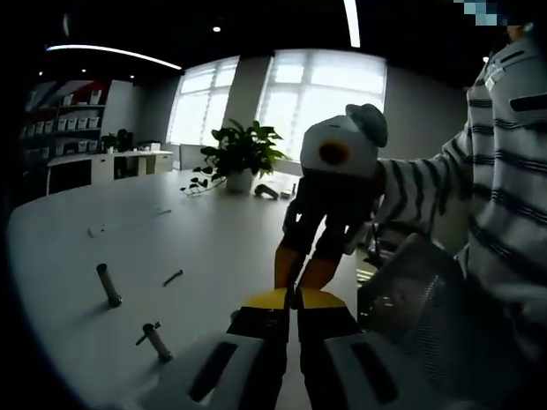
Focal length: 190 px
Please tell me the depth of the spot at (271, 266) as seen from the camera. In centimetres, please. Roughly 36.9 cm from the viewpoint.
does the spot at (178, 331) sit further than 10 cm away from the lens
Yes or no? yes
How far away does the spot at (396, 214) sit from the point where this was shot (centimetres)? 22.9 cm, roughly.
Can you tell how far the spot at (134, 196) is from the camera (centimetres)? Its depth is about 59.4 cm.
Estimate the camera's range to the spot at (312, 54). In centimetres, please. About 206.7 cm.
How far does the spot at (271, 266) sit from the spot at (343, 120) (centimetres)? Around 31.1 cm.
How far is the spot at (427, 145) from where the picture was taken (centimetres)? Close to 166.4 cm.
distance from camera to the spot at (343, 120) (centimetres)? I'd say 14.6 cm.
